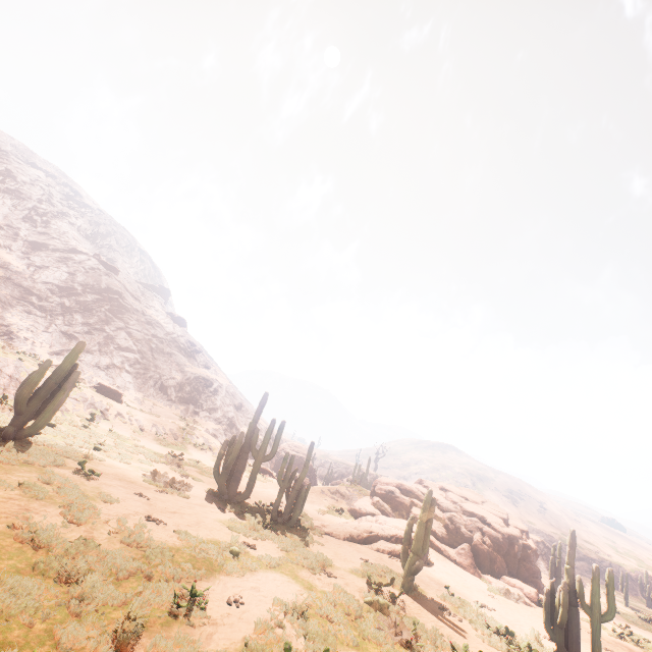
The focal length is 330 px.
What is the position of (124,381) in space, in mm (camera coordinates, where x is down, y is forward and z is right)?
(6578, 38625, -23839)

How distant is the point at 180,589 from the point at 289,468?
30.3 feet

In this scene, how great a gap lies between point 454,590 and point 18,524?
16.2 m

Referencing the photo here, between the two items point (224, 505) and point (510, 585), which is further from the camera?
point (510, 585)

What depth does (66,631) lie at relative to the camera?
440cm

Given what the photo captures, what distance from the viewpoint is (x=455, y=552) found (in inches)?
816

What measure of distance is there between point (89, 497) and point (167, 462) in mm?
12130

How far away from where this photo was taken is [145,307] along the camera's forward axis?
57188 mm

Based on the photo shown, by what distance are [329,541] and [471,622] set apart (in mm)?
6384

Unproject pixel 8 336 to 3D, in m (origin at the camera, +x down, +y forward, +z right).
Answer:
(1.02, 31.09, -30.27)

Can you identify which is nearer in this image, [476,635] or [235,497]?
[476,635]

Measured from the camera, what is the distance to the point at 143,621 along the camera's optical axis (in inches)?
209

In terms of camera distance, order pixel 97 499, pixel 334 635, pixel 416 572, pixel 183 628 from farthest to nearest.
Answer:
1. pixel 416 572
2. pixel 97 499
3. pixel 334 635
4. pixel 183 628

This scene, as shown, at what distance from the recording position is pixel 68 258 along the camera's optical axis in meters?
52.1

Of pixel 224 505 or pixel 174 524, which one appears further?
pixel 224 505

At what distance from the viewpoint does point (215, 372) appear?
191ft

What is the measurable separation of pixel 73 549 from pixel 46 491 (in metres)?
2.40

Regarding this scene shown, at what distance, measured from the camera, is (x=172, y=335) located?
5453cm

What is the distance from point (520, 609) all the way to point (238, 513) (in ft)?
45.4

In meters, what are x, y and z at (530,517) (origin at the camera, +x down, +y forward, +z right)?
(36.66, 62.56, 39.20)

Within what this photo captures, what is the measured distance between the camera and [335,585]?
9.07 meters

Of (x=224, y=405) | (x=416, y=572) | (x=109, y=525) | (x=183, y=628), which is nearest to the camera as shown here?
(x=183, y=628)

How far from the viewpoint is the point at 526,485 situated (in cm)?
7875
